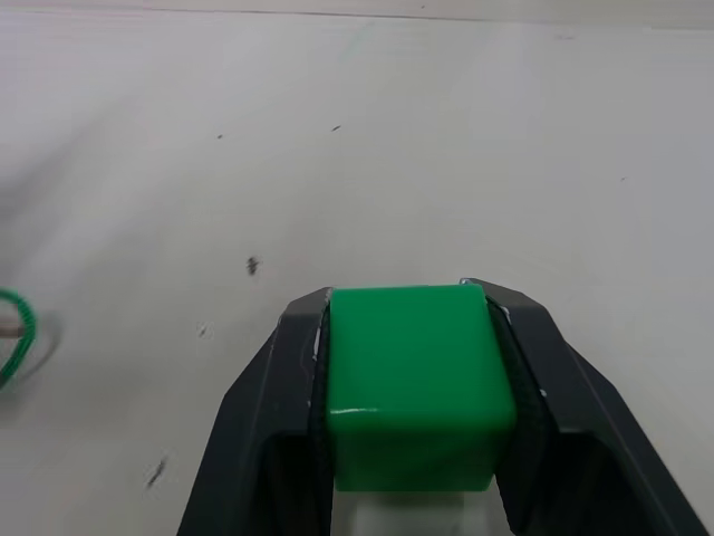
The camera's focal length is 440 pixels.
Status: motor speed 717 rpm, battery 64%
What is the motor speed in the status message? The motor speed is 717 rpm.
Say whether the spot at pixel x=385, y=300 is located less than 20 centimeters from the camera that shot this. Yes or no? yes
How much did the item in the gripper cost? Can't tell from the photo
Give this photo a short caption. Green block held in a black gripper
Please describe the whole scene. A black gripper holds a shiny green block between its two jaws. Behind it is a pale, whitish surface with a few dark scuffs and marks. Part of a green loop shows at the left edge.
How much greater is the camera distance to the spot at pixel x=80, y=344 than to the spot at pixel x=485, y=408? About 5.7 centimeters.
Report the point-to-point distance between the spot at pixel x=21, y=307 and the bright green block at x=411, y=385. Estimated: 12.7 centimeters.
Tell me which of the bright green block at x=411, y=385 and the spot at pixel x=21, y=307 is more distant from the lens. The spot at pixel x=21, y=307 is further.
